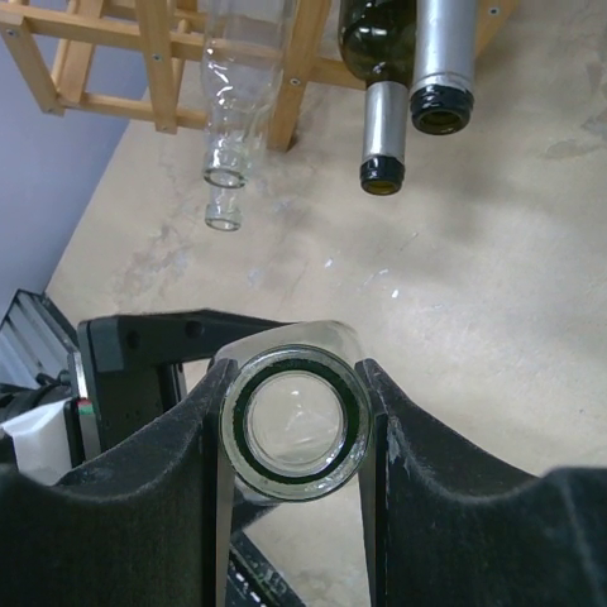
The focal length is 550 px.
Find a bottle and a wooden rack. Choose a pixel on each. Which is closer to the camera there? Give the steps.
Bottle: pixel (440, 104), depth ≈ 24.4 cm
Wooden rack: pixel (149, 25), depth ≈ 36.9 cm
Depths: 24.4 < 36.9
Closer: bottle
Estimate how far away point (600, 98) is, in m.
0.36
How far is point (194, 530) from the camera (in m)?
0.09
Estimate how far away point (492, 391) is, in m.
0.36
